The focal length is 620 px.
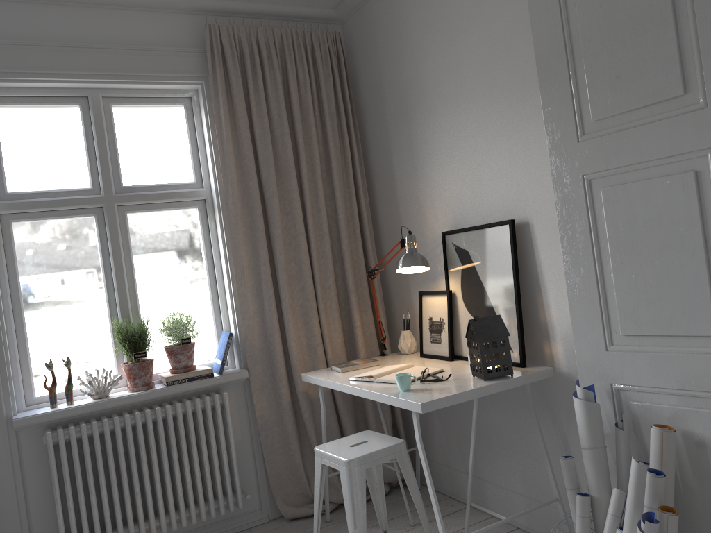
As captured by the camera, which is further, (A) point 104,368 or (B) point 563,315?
(A) point 104,368

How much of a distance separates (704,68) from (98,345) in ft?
9.20

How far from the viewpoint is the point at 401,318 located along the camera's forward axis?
11.5ft

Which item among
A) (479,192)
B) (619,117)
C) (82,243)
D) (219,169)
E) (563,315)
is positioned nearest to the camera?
(619,117)

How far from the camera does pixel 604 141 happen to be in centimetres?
202

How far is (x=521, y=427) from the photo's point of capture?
273 cm

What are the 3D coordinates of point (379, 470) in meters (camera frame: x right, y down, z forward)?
(0.11, 0.95, 2.84)

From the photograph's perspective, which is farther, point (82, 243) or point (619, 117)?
point (82, 243)

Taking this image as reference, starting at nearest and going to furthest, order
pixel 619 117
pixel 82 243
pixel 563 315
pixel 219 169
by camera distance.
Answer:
pixel 619 117
pixel 563 315
pixel 82 243
pixel 219 169

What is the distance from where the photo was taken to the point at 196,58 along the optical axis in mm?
3248

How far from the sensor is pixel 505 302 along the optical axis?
2.62 metres

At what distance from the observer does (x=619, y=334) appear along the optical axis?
2062 mm

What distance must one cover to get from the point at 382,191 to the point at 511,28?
1.25 m

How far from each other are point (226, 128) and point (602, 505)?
242cm

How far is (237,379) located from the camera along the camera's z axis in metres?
3.18

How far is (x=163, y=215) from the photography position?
3.26 metres

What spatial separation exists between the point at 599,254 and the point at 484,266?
27.4 inches

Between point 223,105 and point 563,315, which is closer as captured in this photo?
point 563,315

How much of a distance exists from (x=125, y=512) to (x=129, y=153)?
1.78 metres

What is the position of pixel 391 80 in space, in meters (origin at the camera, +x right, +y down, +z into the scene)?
(0.19, -0.99, 3.31)

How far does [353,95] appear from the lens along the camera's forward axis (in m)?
3.68

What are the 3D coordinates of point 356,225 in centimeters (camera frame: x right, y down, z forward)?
(1, -22, 351)

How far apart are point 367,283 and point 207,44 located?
5.07 feet
